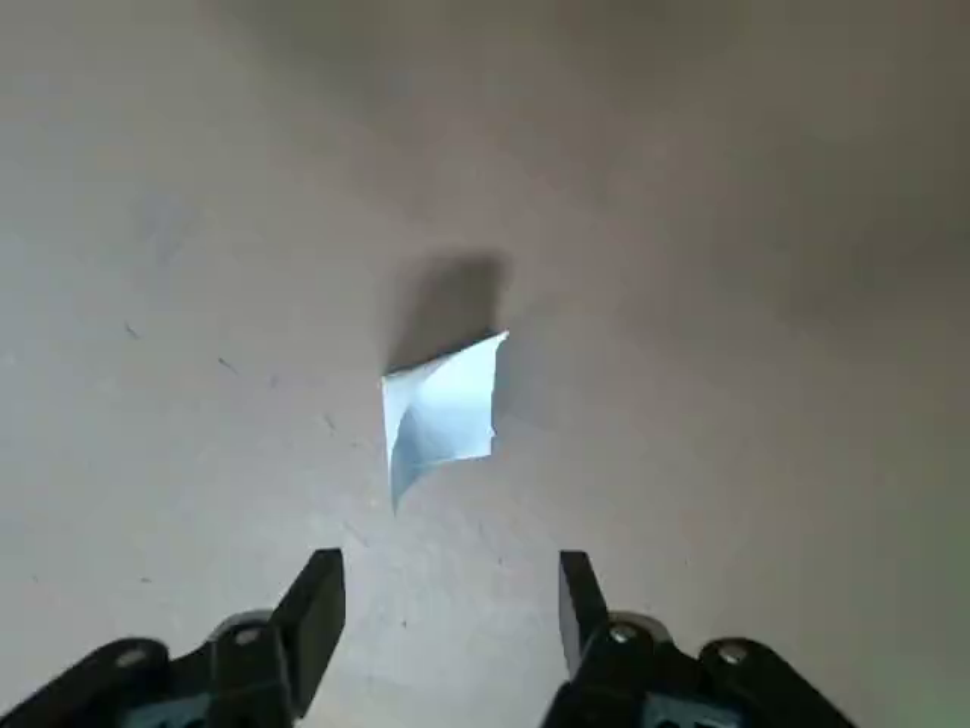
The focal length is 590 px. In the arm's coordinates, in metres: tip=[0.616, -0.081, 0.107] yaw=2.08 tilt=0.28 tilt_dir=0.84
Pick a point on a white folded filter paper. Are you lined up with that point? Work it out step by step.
White folded filter paper: pixel (444, 411)
Going straight down, the gripper lands at: (445, 420)
Error right in the image ≈ 0.000 m
Error up in the image ≈ 0.004 m
Image right, in the arm's axes = (cos(yaw), sin(yaw)) = (cos(2.08), sin(2.08)) = (-0.487, 0.873)
Image up, in the arm's axes = (-sin(yaw), cos(yaw)) = (-0.873, -0.487)
Move = error right * image right + error up * image up = 0.000 * (-0.487, 0.873) + 0.004 * (-0.873, -0.487) = (-0.003, -0.002) m
New position = tip + move = (0.616, -0.081) + (-0.003, -0.002) = (0.613, -0.083) m
Length of the move = sqrt((-0.003)^2 + (-0.002)^2) = 0.004 m
Lined up (within 0.02 m)? 0.004 < 0.02, so yes
